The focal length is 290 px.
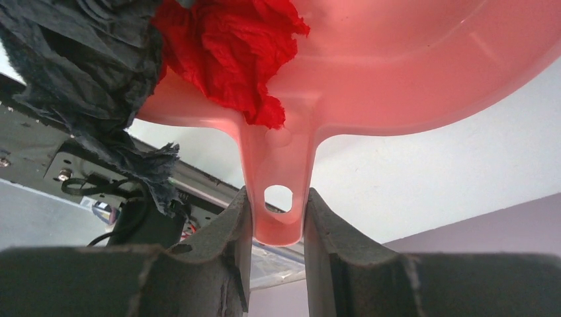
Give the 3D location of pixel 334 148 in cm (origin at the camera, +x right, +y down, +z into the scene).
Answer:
(4.2, -0.8, 23.2)

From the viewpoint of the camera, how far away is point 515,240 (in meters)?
0.31

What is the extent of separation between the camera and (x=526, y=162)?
0.24 meters

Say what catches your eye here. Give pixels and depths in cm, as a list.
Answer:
- pink dustpan (397, 66): 11.0 cm

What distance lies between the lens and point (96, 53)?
69 millimetres

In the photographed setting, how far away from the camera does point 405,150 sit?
9.05 inches

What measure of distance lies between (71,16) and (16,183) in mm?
321

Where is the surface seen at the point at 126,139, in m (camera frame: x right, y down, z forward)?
(-0.047, -0.006, 0.084)

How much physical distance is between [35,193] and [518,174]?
0.48 metres

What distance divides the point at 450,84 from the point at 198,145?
0.19 metres

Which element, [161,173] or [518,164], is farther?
[518,164]

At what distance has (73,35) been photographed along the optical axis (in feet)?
0.21

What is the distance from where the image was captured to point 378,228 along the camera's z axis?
1.130 ft

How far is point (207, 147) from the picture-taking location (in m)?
0.24

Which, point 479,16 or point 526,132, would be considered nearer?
point 479,16

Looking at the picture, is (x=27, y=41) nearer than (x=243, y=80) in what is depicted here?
Yes

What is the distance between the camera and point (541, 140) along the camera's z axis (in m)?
0.22

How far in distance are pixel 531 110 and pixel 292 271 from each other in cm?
39.2
